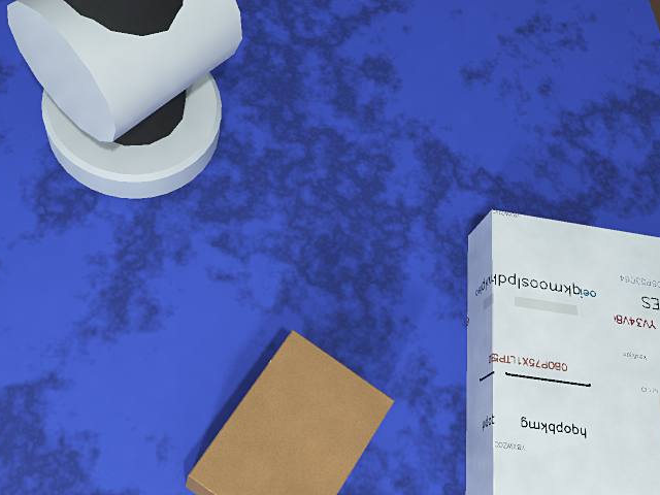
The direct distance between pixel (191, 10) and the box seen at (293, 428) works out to 267 mm.
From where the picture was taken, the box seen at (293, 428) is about 474 mm away.
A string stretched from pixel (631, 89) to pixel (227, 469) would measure 520 mm.
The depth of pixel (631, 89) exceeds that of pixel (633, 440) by 195 mm.
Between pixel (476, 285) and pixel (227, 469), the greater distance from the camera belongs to pixel (476, 285).
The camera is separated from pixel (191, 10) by 474 mm.
